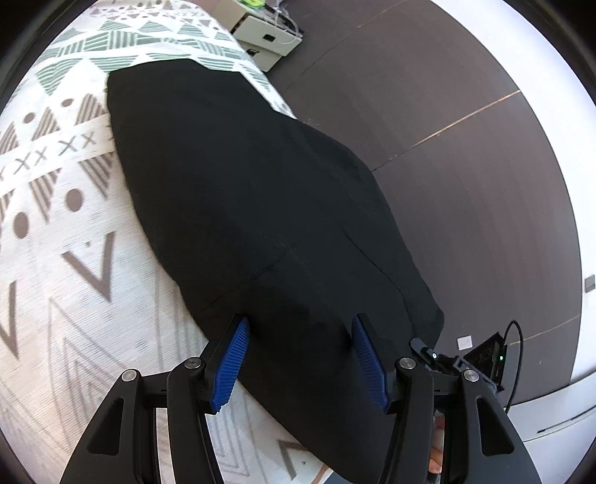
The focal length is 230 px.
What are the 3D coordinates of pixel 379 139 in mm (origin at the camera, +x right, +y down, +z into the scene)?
(386, -575, 949)

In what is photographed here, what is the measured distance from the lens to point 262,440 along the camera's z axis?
12.2 centimetres

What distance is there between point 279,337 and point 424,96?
1.150 metres

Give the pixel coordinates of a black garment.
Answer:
(242, 193)

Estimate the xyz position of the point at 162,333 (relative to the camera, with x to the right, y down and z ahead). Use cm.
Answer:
(-7.7, 4.2, 10.9)

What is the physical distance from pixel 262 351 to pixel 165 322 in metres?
0.059

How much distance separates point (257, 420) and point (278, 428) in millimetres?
20

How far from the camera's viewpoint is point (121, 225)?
0.354 ft

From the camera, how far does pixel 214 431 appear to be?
0.104m

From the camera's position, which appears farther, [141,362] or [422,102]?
[422,102]

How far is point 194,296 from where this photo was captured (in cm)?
11.3

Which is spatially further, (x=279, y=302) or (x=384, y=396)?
(x=279, y=302)

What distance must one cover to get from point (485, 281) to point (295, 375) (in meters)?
1.193

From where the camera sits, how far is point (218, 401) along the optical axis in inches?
2.50

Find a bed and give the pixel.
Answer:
[55,260]

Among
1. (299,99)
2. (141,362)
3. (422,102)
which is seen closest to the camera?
(141,362)

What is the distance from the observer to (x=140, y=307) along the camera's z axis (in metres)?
0.104

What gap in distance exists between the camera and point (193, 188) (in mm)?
101

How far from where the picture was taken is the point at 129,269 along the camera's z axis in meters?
0.105
